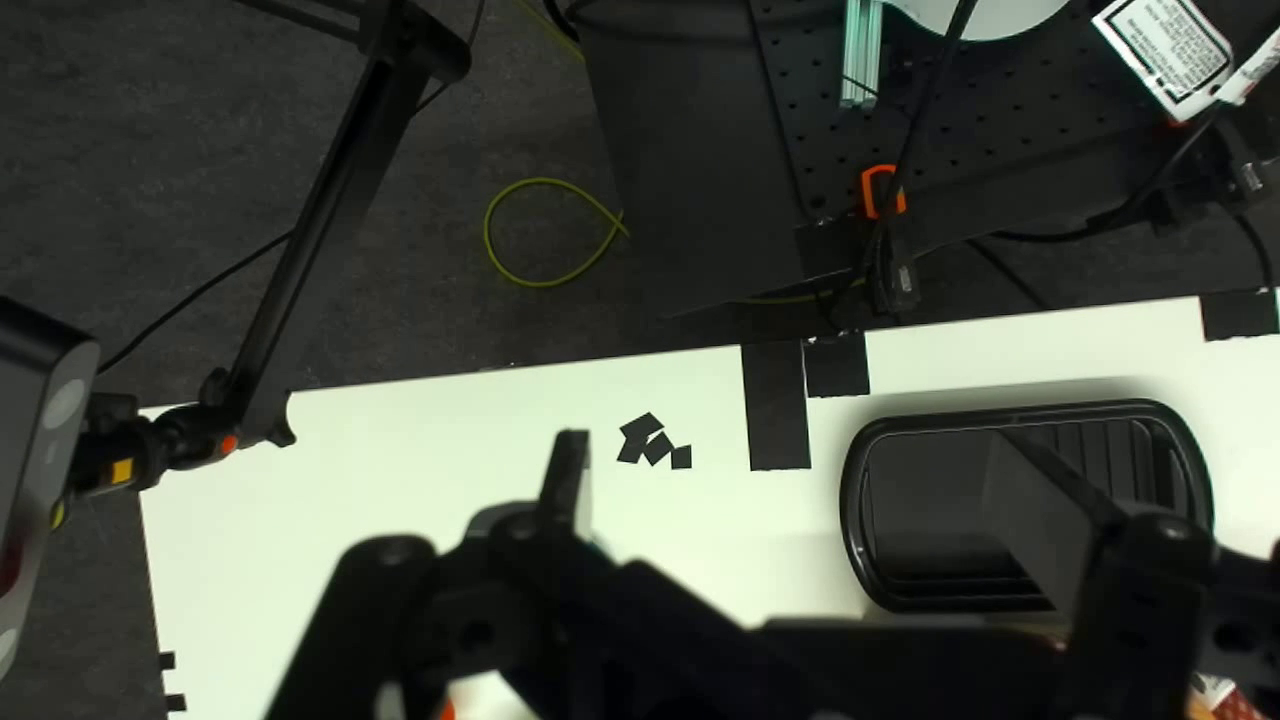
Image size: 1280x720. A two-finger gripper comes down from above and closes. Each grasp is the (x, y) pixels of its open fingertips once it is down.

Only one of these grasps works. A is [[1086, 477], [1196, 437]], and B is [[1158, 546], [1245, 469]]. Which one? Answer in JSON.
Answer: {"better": "A", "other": "off_balance"}

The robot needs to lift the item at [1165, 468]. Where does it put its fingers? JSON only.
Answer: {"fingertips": [[1097, 487], [1187, 413]]}

